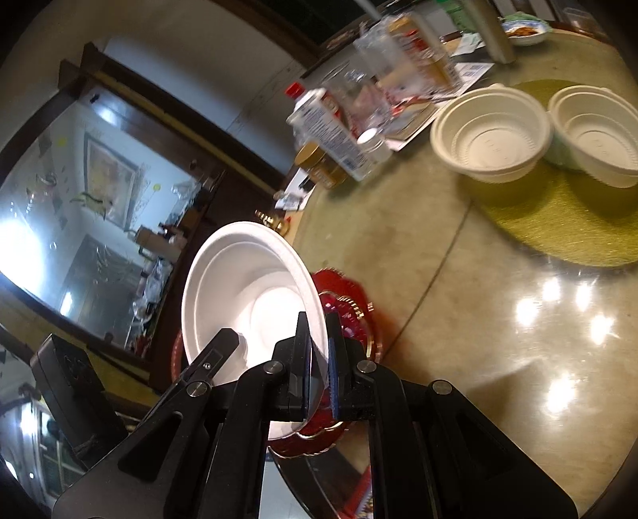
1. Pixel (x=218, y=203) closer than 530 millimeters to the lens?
No.
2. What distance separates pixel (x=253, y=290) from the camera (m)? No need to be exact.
0.18 meters.
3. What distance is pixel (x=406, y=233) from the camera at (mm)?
309 millimeters.
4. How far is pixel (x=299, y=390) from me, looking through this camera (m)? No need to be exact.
0.07 meters.
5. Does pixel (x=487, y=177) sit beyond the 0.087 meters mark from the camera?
Yes.
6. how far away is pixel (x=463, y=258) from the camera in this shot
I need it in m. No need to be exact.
0.23 meters.
